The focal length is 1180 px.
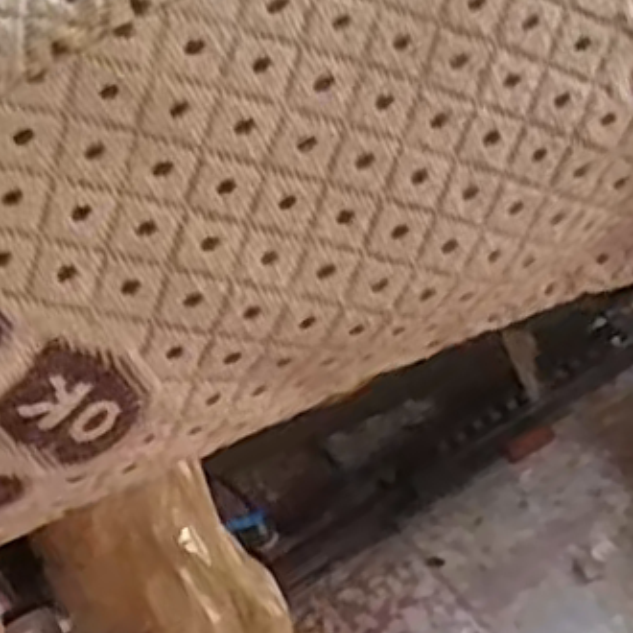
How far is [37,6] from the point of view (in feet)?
0.732

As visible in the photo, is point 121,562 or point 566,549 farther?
point 566,549

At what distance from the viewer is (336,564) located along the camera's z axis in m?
0.686

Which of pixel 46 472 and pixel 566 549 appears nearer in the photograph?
pixel 46 472

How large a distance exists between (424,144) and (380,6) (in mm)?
29

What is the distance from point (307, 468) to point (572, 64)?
49.4cm

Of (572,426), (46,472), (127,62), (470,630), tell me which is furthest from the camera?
(572,426)

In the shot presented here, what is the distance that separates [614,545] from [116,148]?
0.532 meters

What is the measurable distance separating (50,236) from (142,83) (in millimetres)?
34

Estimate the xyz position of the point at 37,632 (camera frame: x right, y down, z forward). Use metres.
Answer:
(-0.082, 0.093, 0.342)

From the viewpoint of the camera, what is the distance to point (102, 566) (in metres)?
0.326

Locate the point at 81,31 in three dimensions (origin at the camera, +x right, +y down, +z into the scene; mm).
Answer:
(-43, -52, 225)

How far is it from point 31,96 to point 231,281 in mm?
52

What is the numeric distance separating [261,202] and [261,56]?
2.8 cm

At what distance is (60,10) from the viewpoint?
0.734 ft

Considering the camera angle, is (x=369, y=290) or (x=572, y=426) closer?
(x=369, y=290)

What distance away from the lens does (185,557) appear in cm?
32.2

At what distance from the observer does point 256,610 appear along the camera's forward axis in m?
0.324

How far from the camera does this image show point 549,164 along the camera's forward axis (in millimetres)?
261

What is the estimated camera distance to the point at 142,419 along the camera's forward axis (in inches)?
9.99

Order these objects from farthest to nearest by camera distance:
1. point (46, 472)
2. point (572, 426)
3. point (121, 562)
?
point (572, 426) > point (121, 562) > point (46, 472)

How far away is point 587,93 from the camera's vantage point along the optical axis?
0.849ft

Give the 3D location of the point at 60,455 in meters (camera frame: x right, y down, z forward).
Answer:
(-0.054, 0.030, 0.250)
